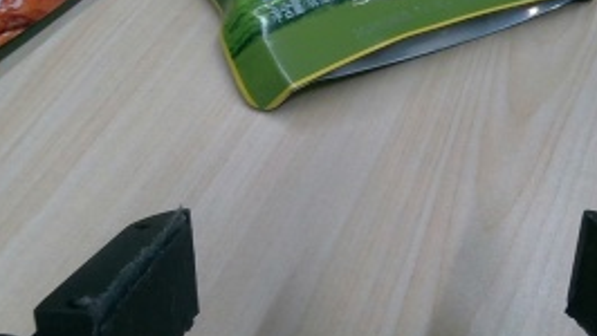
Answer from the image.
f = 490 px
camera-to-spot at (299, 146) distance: 6.0 in
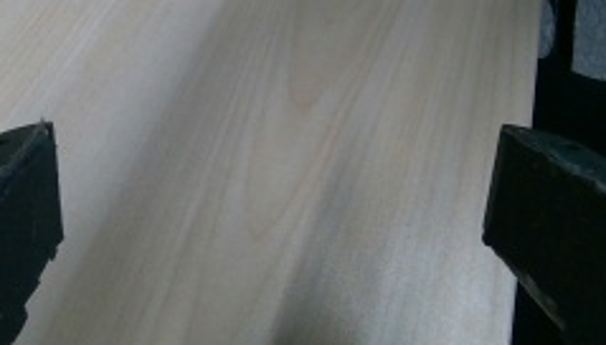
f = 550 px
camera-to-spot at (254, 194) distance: 6.0 in
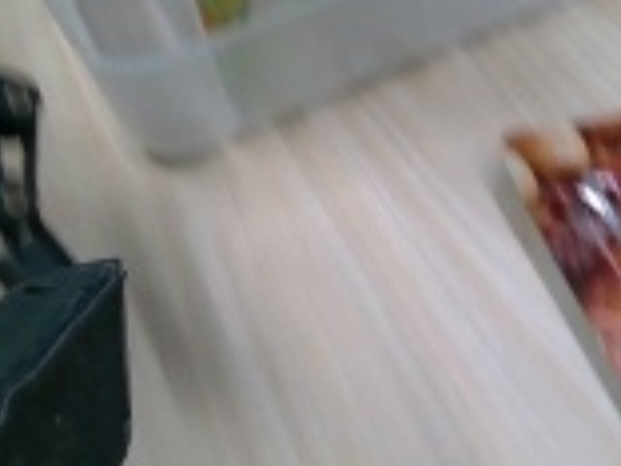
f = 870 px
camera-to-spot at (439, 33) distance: 12.1 in
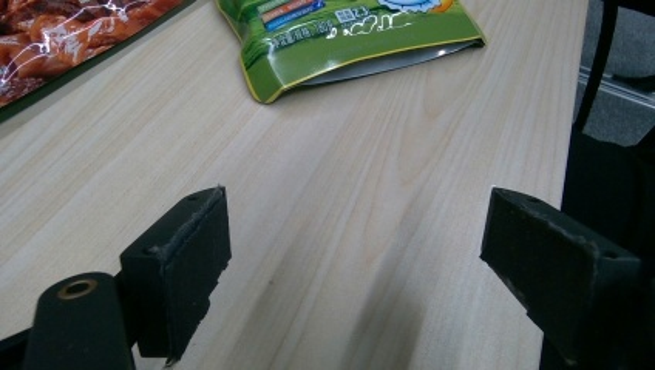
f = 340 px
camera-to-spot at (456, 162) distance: 6.2 in
